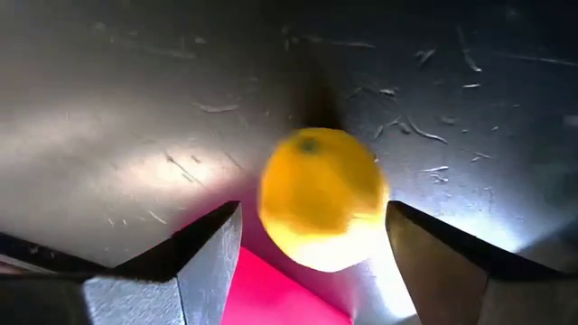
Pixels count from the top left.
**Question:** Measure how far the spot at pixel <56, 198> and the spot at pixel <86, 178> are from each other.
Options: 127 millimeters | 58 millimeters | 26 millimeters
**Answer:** 58 millimeters

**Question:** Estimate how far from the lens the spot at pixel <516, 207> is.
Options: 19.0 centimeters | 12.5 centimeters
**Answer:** 12.5 centimeters

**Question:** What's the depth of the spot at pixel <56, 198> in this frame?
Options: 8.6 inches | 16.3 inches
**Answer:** 8.6 inches

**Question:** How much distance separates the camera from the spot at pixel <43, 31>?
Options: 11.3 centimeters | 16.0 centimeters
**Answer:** 11.3 centimeters

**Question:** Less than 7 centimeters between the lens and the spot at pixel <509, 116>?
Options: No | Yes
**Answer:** No

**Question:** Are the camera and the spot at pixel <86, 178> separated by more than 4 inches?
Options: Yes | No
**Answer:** Yes

